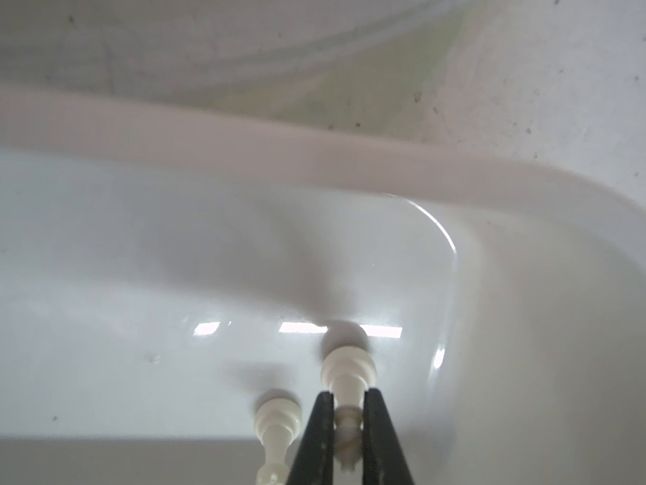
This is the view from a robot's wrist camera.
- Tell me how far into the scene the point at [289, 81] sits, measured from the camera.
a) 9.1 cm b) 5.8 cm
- a) 9.1 cm
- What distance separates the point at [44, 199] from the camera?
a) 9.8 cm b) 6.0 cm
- a) 9.8 cm
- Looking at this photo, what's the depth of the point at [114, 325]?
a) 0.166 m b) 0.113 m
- b) 0.113 m
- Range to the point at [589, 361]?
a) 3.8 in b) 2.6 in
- b) 2.6 in
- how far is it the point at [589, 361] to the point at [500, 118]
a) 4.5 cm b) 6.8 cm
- b) 6.8 cm
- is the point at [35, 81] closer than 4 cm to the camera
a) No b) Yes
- a) No
